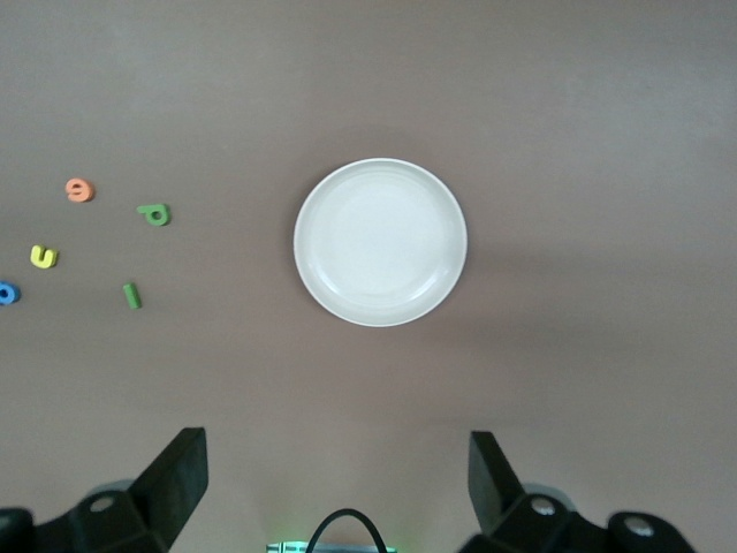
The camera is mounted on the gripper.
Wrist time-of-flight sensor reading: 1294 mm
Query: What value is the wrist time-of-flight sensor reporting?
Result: The wrist time-of-flight sensor reports 1294 mm.
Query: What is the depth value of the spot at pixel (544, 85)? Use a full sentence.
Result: Measured from the camera, the spot at pixel (544, 85) is 49.5 centimeters away.
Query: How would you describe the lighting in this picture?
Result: Soft and fairly even
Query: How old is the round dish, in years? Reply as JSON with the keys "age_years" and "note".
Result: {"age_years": null, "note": "The photo can't show how old the dish is."}
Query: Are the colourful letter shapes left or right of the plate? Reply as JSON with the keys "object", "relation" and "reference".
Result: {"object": "letter shapes", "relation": "left of", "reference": "plate"}
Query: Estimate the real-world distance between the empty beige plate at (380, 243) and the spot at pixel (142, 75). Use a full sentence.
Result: In the real scene, the empty beige plate at (380, 243) and the spot at pixel (142, 75) are separated by 31.9 centimeters, point to point.
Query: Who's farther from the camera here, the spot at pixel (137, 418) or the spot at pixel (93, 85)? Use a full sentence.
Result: Of the spot at pixel (137, 418) and the spot at pixel (93, 85), the one farther from the camera is the spot at pixel (137, 418).
